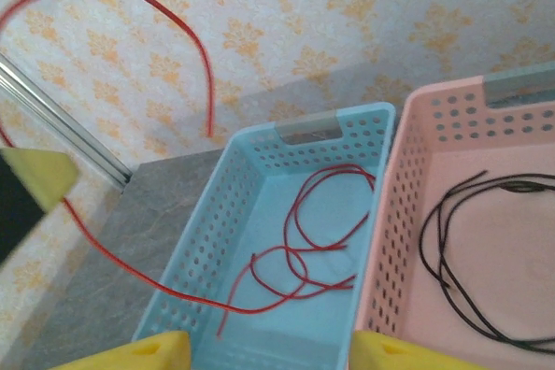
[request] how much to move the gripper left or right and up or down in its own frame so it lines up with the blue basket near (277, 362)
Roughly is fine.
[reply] right: 1 centimeter, down: 21 centimeters
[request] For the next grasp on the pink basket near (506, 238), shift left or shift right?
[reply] right
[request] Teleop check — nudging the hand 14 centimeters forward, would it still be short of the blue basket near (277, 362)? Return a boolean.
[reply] true
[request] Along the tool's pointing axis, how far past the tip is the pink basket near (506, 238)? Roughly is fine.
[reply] about 20 centimeters
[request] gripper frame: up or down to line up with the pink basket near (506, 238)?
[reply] down
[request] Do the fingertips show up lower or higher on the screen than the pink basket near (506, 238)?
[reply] lower
